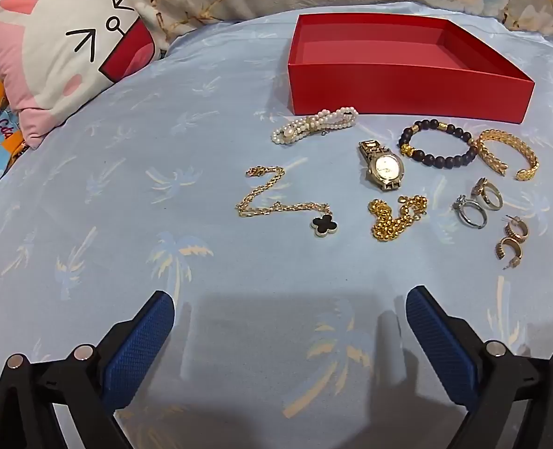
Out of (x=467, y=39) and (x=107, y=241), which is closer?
(x=107, y=241)

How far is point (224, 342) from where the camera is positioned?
12.6cm

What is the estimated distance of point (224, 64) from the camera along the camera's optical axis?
0.366m

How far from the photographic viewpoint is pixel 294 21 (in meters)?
0.428

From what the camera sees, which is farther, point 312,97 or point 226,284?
point 312,97

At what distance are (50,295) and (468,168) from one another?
31.3cm

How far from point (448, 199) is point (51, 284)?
0.915 feet

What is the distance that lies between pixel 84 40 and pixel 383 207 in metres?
0.528

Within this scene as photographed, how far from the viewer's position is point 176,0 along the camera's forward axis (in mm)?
447

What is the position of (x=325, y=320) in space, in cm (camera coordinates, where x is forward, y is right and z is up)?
(12.6, 2.2, -4.5)

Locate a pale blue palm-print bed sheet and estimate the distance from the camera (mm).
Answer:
(101, 184), 219 mm

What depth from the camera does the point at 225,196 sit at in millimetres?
187

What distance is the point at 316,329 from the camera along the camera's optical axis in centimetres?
12.4

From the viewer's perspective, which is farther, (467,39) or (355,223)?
(467,39)

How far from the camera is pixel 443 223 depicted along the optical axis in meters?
0.147

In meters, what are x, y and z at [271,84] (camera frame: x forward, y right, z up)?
(0.294, -0.007, 0.156)

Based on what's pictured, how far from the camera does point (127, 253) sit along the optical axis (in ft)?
0.546

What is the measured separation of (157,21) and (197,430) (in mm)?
702

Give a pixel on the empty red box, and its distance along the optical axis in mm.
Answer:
[409,95], 207 mm
